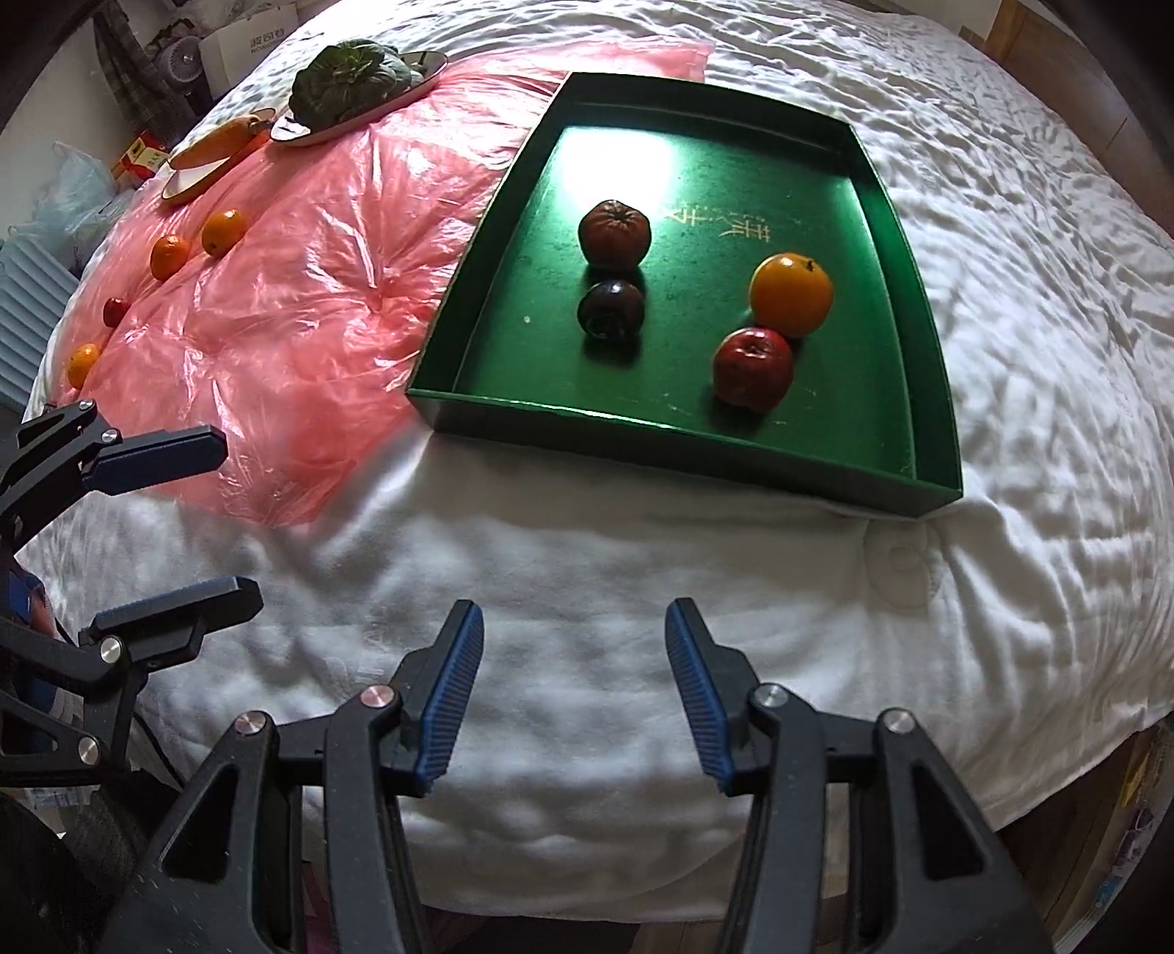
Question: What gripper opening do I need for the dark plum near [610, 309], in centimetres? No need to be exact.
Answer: 3 centimetres.

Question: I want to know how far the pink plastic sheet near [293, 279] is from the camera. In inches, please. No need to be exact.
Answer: 8 inches.

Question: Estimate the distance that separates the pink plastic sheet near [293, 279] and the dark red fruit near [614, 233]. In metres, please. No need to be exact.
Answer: 0.18 metres.

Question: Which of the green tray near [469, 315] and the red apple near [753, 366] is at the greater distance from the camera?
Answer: The green tray.

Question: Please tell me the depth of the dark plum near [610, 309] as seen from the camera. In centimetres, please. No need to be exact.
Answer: 17 centimetres.

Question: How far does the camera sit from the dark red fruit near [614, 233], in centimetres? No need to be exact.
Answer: 17 centimetres.

